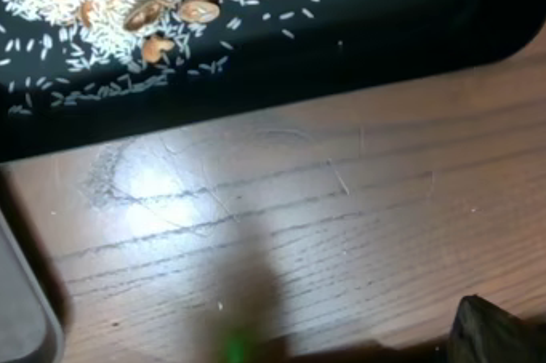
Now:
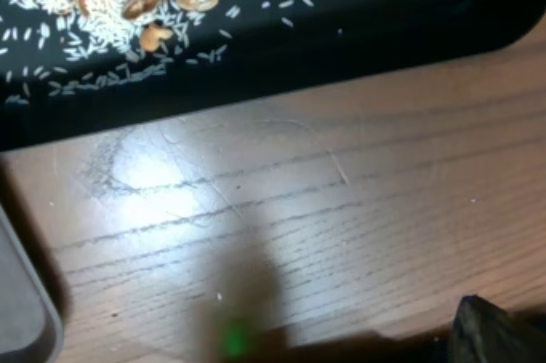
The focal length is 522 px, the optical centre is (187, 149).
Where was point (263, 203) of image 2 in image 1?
[264, 213]
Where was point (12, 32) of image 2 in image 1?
[14, 43]
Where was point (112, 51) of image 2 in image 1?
[114, 62]
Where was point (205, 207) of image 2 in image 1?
[206, 216]
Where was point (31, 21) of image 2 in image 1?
[33, 32]
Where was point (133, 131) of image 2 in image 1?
[134, 142]
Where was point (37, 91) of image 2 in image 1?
[39, 102]
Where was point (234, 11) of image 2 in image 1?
[235, 23]
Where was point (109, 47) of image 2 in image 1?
[111, 58]
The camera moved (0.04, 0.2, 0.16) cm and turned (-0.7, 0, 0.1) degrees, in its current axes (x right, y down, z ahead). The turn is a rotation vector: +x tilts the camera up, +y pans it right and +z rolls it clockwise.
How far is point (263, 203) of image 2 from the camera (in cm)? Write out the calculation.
In image 1: (264, 213)
Lens distortion: small
With the camera's turn undone = (264, 213) rotated by (0.7, 0, -0.1) degrees = (264, 206)
Parallax in y = 206 - 203 = 3 px, too small to triangulate
Depth by eye ≈ 29.5 cm
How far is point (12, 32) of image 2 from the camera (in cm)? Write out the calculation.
In image 1: (14, 43)
Lens distortion: small
With the camera's turn undone = (14, 43) rotated by (0.7, 0, -0.1) degrees = (13, 37)
Parallax in y = 37 - 32 = 5 px, too small to triangulate
Depth by eye ≈ 25.7 cm
